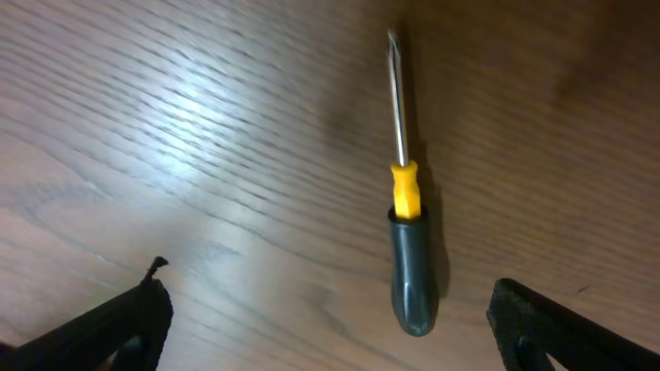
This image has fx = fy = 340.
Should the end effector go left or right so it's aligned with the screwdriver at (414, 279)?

Right

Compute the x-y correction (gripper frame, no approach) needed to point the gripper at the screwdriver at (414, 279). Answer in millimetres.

Right: 40 mm / down: 32 mm

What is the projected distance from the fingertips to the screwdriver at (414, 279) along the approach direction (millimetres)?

49 mm

